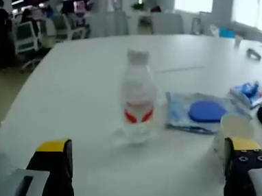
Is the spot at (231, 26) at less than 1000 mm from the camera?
No

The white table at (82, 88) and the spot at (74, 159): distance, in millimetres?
About 237 mm

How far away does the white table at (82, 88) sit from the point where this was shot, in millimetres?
About 425 mm

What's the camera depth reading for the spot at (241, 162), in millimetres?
About 63 mm

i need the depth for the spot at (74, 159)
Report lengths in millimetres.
About 238 mm

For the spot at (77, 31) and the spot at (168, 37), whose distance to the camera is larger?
The spot at (77, 31)

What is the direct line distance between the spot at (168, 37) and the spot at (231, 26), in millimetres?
About 2140 mm

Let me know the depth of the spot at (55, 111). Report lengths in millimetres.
About 341 mm

